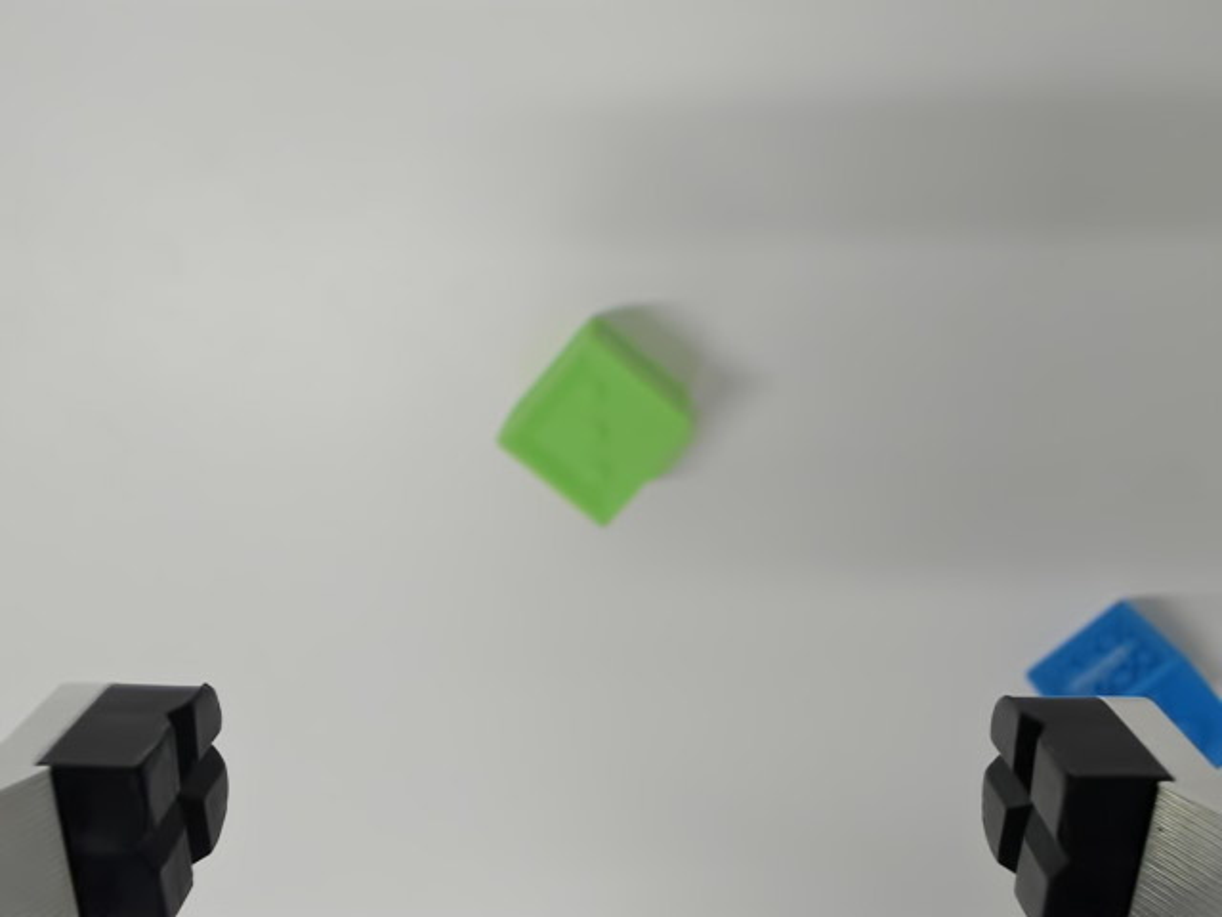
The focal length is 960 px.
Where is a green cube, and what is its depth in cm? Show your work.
Pixel: (604, 421)
Edge pixels: (544, 375), (661, 473)
Apparent size = √((661 - 544)² + (473 - 375)²) = 153 px
Physical size ≈ 5.7 cm
Distance from the camera = focal length × physical size / apparent size = 960 × 5.7 / 153 = 35.8 cm
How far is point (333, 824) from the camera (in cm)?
46.9
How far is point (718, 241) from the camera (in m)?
0.390
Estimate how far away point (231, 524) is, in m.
0.428
